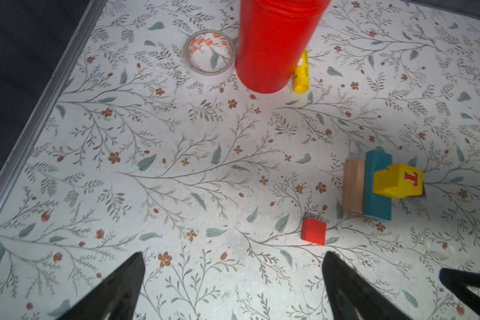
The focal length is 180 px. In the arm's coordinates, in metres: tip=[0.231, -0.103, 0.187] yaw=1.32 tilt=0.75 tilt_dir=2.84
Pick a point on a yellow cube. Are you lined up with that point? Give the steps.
Yellow cube: pixel (397, 182)
Where the gripper would land if it went straight down: (224, 233)
Error right in the image ≈ 0.204 m
Error up in the image ≈ 0.058 m
Image right, in the arm's axes = (cos(yaw), sin(yaw)) = (cos(1.32), sin(1.32)) = (0.248, 0.969)
Image up, in the arm's axes = (-sin(yaw), cos(yaw)) = (-0.969, 0.248)
Move = error right * image right + error up * image up = 0.204 * (0.248, 0.969) + 0.058 * (-0.969, 0.248) = (-0.006, 0.212) m
Target = tip + move = (0.231, -0.103) + (-0.006, 0.212) = (0.225, 0.109) m
Length of the move = sqrt((-0.006)^2 + 0.212^2) = 0.212 m
Lined up (within 0.02 m)? 0.212 >= 0.02, so no
